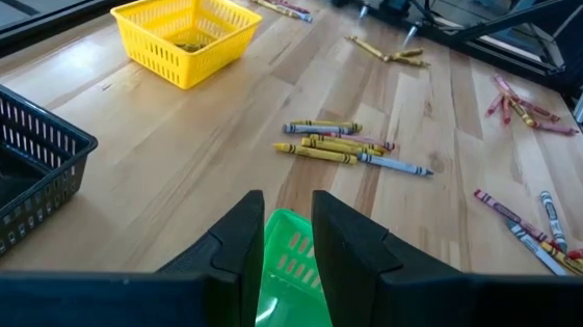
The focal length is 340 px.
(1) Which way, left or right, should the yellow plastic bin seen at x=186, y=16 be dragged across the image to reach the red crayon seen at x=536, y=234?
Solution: right
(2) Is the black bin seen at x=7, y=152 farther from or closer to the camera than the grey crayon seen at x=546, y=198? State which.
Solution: closer
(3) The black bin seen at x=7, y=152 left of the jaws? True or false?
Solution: True.
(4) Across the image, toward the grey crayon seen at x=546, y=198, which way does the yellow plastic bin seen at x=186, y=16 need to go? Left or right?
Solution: right
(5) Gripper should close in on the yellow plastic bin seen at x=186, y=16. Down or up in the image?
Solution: up
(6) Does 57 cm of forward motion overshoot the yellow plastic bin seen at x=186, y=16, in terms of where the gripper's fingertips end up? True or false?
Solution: True.
